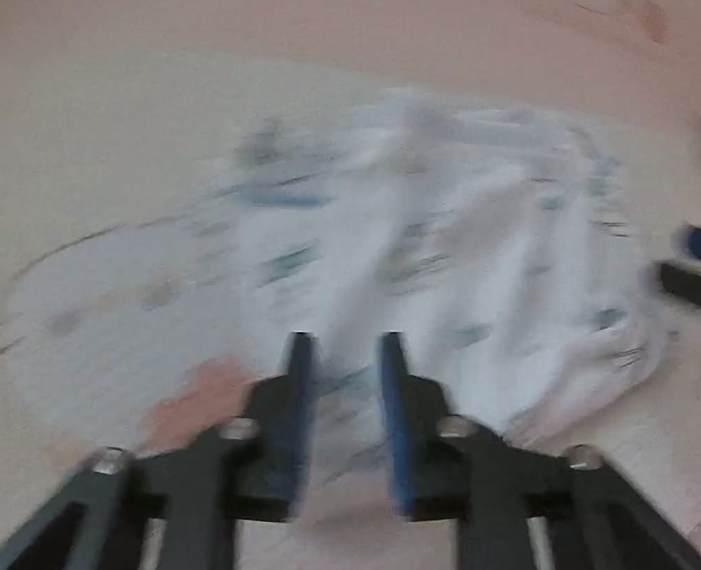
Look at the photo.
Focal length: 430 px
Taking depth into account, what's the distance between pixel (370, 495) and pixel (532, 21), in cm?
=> The distance is about 41.7 cm.
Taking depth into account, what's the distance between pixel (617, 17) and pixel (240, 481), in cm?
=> The distance is about 59.6 cm.
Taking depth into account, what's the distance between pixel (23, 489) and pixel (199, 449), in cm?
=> The distance is about 11.8 cm.
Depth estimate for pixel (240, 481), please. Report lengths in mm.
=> Looks like 73 mm.
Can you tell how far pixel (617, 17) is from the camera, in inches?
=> Somewhere near 14.9 in.
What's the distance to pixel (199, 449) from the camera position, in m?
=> Approximately 0.074 m.
